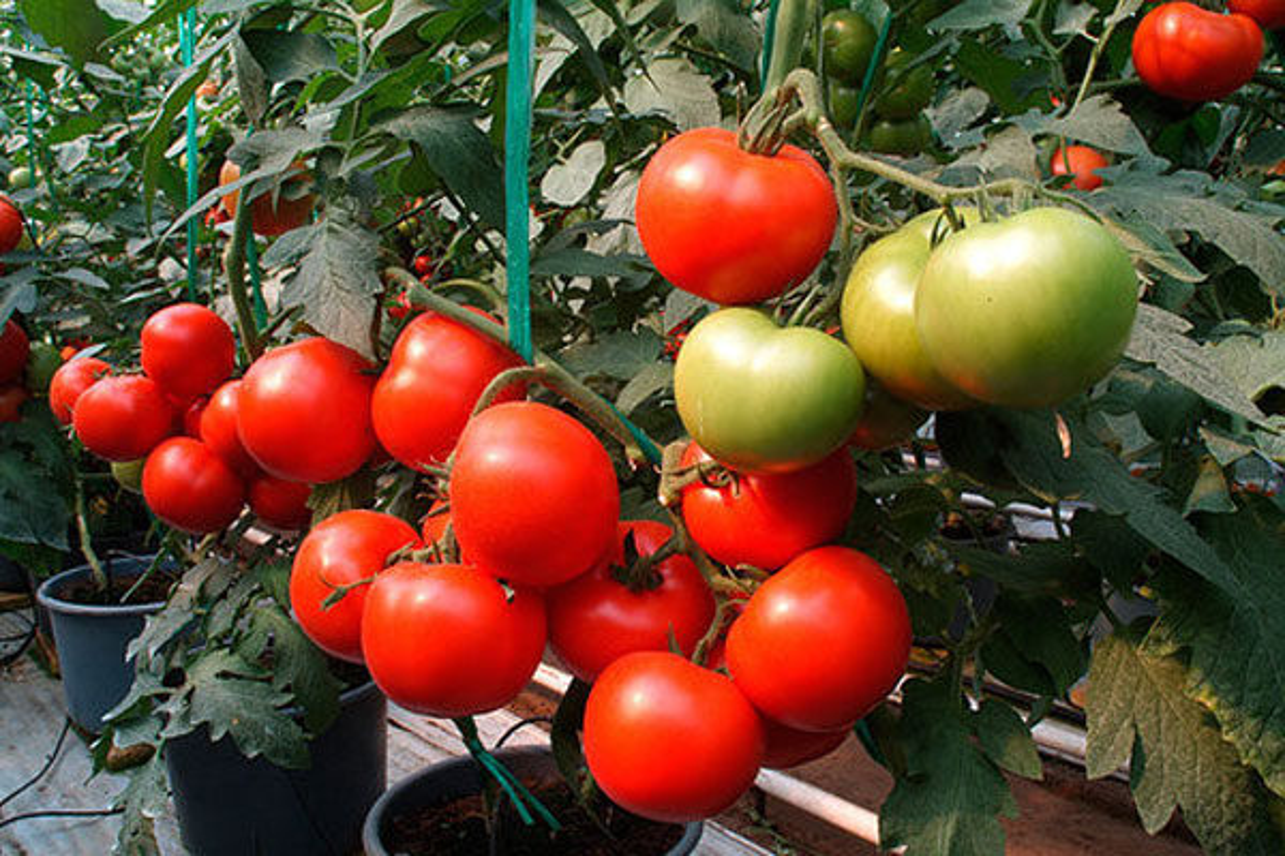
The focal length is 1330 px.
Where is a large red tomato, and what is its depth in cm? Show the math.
Location: (733, 217)
Opposite edges: (639, 200), (832, 234)
Size in the image = √((832 - 639)² + (234 - 200)²) = 196 px
True size ≈ 7.5 cm
Depth = focal length · true size / size in the image = 1330 · 7.5 / 196 = 50.9 cm
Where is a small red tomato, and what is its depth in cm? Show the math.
Location: (450, 638)
Opposite edges: (363, 623), (540, 653)
Size in the image = √((540 - 363)² + (653 - 623)²) = 180 px
True size ≈ 7.5 cm
Depth = focal length · true size / size in the image = 1330 · 7.5 / 180 = 55.4 cm
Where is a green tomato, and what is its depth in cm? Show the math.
Location: (1026, 307)
Opposite edges: (919, 337), (1136, 277)
Size in the image = √((1136 - 919)² + (337 - 277)²) = 225 px
True size ≈ 7.4 cm
Depth = focal length · true size / size in the image = 1330 · 7.4 / 225 = 43.7 cm
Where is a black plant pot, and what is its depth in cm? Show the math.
Location: (95, 640)
Opposite edges: (88, 730), (106, 561)
Size in the image = √((106 - 88)² + (730 - 561)²) = 170 px
True size ≈ 21.7 cm
Depth = focal length · true size / size in the image = 1330 · 21.7 / 170 = 169.8 cm
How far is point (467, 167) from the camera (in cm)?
64.0
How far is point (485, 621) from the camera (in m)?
0.54
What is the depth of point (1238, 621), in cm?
66.9
